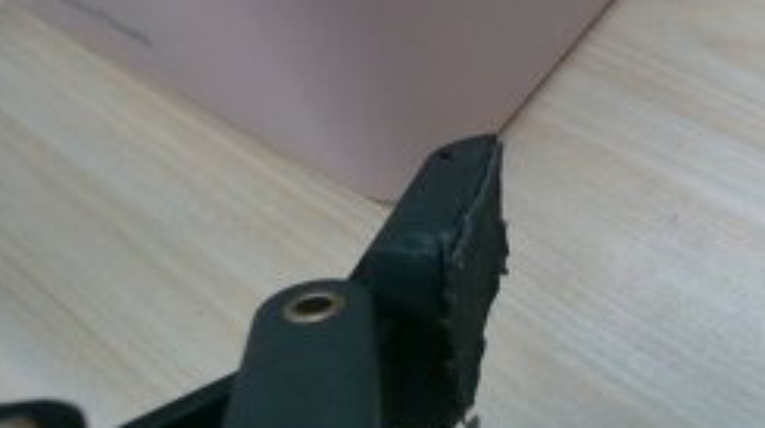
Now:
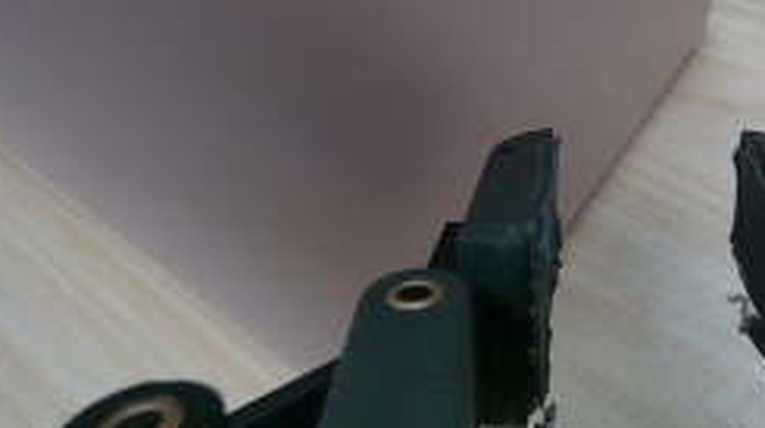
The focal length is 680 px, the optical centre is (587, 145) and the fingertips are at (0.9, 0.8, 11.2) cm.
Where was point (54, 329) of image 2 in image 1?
[118, 159]
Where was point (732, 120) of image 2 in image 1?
[679, 10]
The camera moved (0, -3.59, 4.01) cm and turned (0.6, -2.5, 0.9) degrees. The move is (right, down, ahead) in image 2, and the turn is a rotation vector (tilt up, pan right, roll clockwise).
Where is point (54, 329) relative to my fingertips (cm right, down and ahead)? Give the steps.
Same point in image 1: (118, 159)
Lens distortion: small
Corrected for the turn = (118, 159) rotated by (-0.6, 2.5, -0.9) degrees = (161, 173)
Disparity in y = 173 − 329 = -156 px
Pixels from centre = 173 − 145 = 28 px
Depth = (focal length × move down − pixels from centre × move ahead) ÷ disparity = (680 × (-3.59) − 28 × 4.01) ÷ (-156) = (-2441.2 − 112.28) ÷ (-156) = -2553.48 ÷ (-156) = 16.4 cm
Right of the camera ≈ -13.0 cm
Down from the camera ≈ 4.5 cm
Offset = (right, down, depth) − fingertips = (-13.0, 4.5, 16.4) − (0.9, 0.8, 11.2) = (-13.9, 3.7, 5.2) cm
Between the fingers? no
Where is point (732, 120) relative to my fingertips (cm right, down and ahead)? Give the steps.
Same point in image 1: (679, 10)
Lens distortion: small
Corrected for the turn = (679, 10) rotated by (-0.6, 2.5, -0.9) degrees = (707, 15)
Disparity in y = 15 − 120 = -105 px
Pixels from centre = 15 − 145 = -130 px
Depth = (focal length × move down − pixels from centre × move ahead) ÷ disparity = (680 × (-3.59) − (-130) × 4.01) ÷ (-105) = (-2441.2 − (-521.3)) ÷ (-105) = -1919.9 ÷ (-105) = 18.3 cm
Right of the camera = (x − centre x) × depth ÷ focal length = (732 − 587) × 18.3 ÷ 680 = 3.9 cm
Down from the camera = (y − centre y) × depth ÷ focal length = (120 − 145) × 18.3 ÷ 680 = -0.7 cm
Offset = (right, down, depth) − fingertips = (3.9, -0.7, 18.3) − (0.9, 0.8, 11.2) = (3.0, -1.5, 7.1) cm
Between the fingers? no
